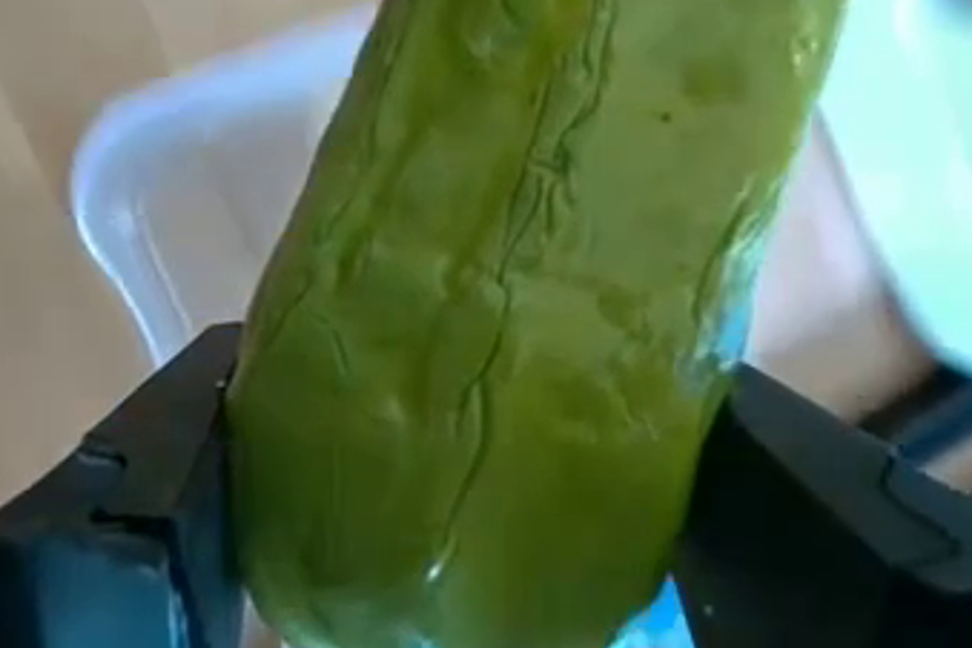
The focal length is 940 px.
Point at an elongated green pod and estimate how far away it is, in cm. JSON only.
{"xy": [557, 202], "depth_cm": 7.6}
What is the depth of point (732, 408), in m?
0.08
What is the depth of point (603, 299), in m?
0.08
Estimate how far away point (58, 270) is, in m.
0.28
